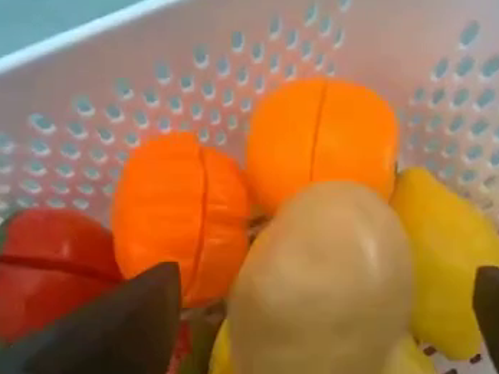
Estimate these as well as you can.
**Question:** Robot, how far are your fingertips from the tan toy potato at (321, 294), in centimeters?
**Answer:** 0.4

